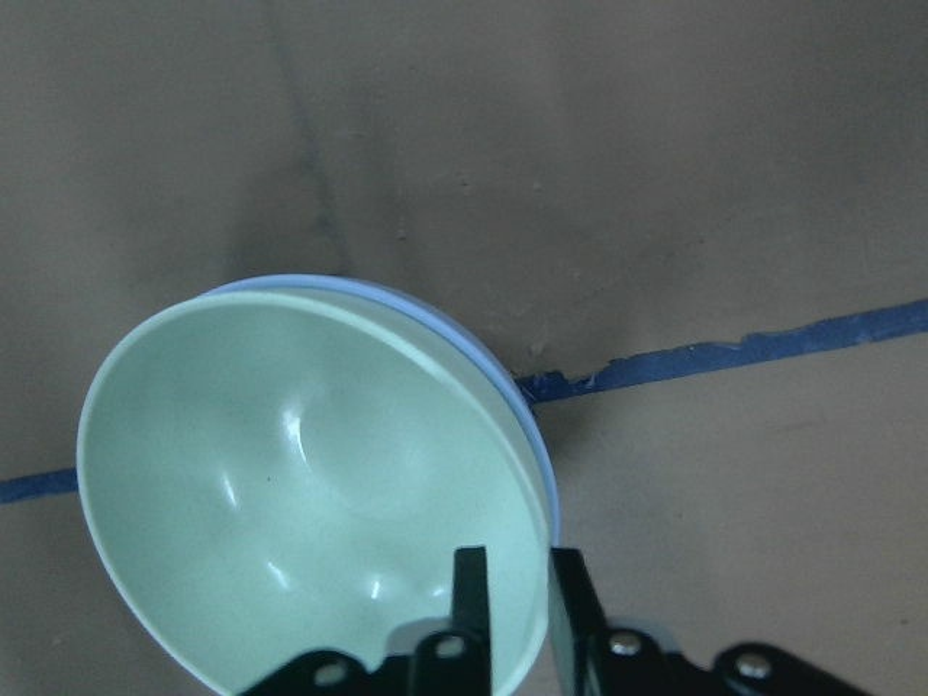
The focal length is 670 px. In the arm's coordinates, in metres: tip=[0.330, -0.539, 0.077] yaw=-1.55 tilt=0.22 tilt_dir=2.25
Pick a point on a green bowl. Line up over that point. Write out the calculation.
Green bowl: pixel (295, 450)
Spot straight below the gripper: (531, 515)
Error right in the image ~ -0.083 m
Error up in the image ~ 0.009 m
Image right, in the arm's axes = (cos(yaw), sin(yaw)) = (cos(-1.55), sin(-1.55)) = (0.021, -1.000)
Image up, in the arm's axes = (-sin(yaw), cos(yaw)) = (1.000, 0.021)
Move = error right * image right + error up * image up = -0.083 * (0.021, -1.000) + 0.009 * (1.000, 0.021) = (0.007, 0.083) m
New position = tip + move = (0.330, -0.539) + (0.007, 0.083) = (0.337, -0.456) m
Length of the move = sqrt(0.007**2 + 0.083**2) = 0.083 m
Lined up before the move (within 0.02 m)? 0.083 >= 0.02, so no
